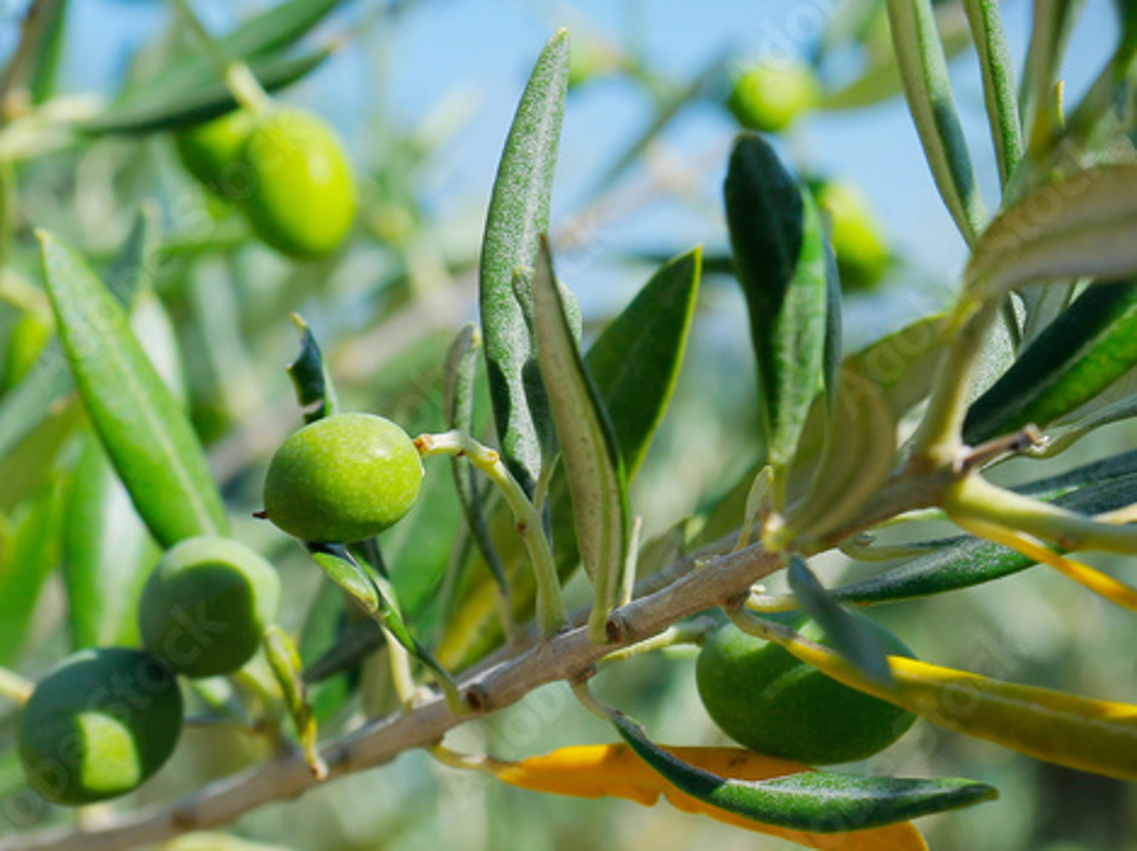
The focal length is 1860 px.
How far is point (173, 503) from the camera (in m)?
0.224
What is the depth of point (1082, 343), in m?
0.180
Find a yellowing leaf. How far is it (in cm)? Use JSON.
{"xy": [721, 762], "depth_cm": 19.7}
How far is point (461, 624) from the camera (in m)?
0.235
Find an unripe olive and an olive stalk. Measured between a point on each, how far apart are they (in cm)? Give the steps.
Unripe olive: pixel (793, 699), depth ≈ 18.6 cm
Olive stalk: pixel (517, 515), depth ≈ 18.2 cm
Offset across the image ≈ 3.4 cm
Depth offset = 18.6 - 18.2 = 0.4 cm
Distance = √(offset across the image² + depth offset²) = √(3.4² + 0.4²) = 3.4 cm
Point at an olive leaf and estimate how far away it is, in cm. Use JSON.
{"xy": [1123, 740], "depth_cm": 16.5}
